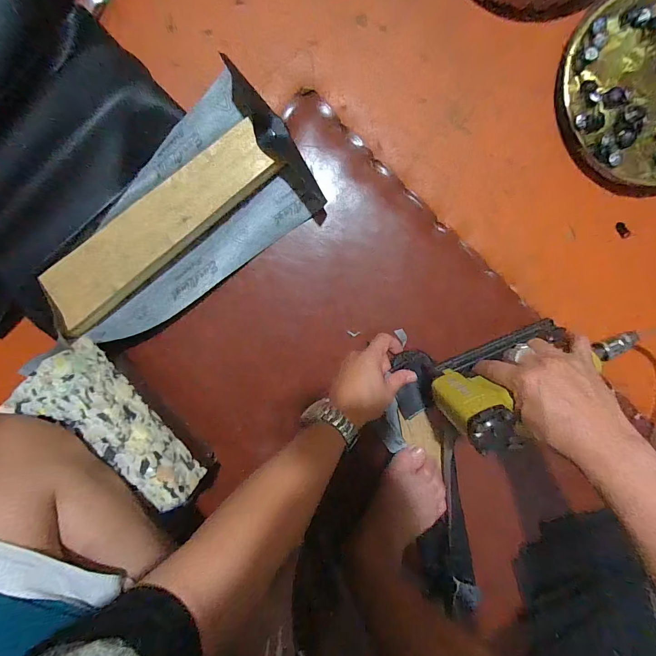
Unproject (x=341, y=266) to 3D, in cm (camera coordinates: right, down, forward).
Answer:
(1.8, -8.7, 48.6)

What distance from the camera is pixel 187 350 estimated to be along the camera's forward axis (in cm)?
50.1

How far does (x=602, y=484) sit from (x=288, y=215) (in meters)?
0.437

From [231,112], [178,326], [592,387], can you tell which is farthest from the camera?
[178,326]

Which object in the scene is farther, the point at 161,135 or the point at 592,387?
the point at 161,135

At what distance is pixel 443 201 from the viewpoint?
1.565ft

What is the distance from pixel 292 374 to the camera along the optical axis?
51.1cm

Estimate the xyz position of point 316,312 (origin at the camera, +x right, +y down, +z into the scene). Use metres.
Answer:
(-0.017, -0.022, 0.497)

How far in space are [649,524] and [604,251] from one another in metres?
0.367

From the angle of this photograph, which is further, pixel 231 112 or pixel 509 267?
pixel 509 267

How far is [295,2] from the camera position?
42.4cm

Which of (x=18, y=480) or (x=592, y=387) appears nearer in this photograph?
(x=18, y=480)

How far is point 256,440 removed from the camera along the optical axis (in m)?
0.520

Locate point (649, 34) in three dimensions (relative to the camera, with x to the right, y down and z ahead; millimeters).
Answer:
(414, -379, 442)

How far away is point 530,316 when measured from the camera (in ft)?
1.659

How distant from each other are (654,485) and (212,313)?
50.1 cm

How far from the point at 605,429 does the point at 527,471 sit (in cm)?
27.0

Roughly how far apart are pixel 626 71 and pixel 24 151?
0.773 m

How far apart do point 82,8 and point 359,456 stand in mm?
693

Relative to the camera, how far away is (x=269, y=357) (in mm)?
511

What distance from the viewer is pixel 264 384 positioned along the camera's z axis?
518 mm

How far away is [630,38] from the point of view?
44.3 centimetres

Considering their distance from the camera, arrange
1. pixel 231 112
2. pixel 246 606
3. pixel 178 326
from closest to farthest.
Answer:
pixel 246 606, pixel 231 112, pixel 178 326
